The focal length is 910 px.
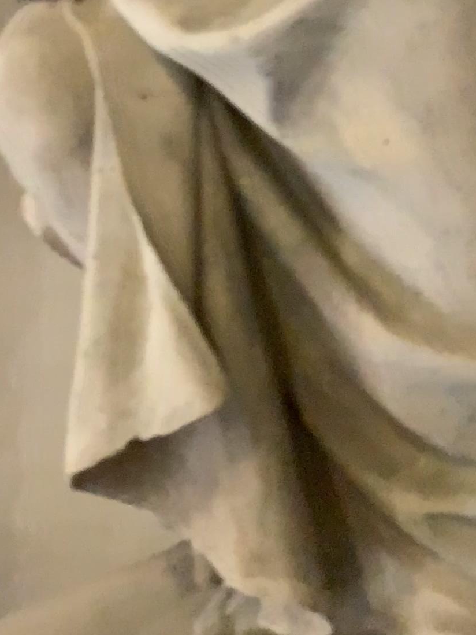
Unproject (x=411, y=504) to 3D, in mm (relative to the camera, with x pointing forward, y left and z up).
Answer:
(1273, -236, -255)

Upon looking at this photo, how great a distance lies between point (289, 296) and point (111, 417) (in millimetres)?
297

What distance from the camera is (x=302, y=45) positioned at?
3.31 ft

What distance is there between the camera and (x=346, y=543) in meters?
1.42

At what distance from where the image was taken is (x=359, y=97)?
1.02m

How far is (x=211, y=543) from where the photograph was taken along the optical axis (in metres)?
1.27

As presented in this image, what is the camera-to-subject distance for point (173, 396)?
1144 millimetres

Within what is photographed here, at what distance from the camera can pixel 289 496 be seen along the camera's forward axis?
1.25 meters

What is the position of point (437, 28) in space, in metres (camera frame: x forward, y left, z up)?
(0.95, -0.21, 0.31)

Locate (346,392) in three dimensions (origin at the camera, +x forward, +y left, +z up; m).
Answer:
(1.32, -0.15, -0.11)

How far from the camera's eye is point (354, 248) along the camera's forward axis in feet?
3.89

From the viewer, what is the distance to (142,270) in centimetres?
119

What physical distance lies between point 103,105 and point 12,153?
7.5 inches

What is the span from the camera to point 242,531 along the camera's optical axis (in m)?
1.20
